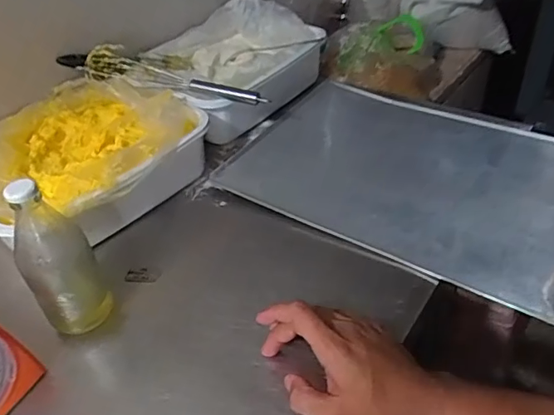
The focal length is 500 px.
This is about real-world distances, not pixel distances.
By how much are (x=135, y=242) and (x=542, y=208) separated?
495mm

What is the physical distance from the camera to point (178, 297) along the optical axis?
54.5 centimetres

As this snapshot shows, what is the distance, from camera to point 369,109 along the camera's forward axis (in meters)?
0.788

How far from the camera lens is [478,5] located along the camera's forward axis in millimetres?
1039

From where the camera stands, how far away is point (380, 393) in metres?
0.390

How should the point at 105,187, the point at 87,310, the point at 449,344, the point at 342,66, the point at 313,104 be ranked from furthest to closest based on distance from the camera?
1. the point at 449,344
2. the point at 342,66
3. the point at 313,104
4. the point at 105,187
5. the point at 87,310

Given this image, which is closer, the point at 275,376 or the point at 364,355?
the point at 364,355

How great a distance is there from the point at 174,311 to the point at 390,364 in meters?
0.237

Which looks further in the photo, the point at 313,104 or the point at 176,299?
the point at 313,104

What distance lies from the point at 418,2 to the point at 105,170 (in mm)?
754

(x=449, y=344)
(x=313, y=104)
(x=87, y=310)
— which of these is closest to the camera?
(x=87, y=310)

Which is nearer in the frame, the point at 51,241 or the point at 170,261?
the point at 51,241

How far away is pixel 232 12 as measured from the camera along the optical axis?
86.9cm

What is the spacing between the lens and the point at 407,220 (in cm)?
59.3

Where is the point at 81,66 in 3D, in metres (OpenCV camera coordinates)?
(-0.288, -0.208, 0.736)

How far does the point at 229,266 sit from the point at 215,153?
23.4 centimetres

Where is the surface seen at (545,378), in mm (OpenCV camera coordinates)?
(673, 430, 1245)

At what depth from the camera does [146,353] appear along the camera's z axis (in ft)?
1.615

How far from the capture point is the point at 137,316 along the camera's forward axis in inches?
20.83

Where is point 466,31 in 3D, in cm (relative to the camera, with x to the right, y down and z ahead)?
(40.6, -37.8, 106.4)

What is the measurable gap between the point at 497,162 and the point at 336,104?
25.6cm

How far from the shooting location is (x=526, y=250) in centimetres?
54.9

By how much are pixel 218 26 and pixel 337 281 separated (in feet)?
1.784
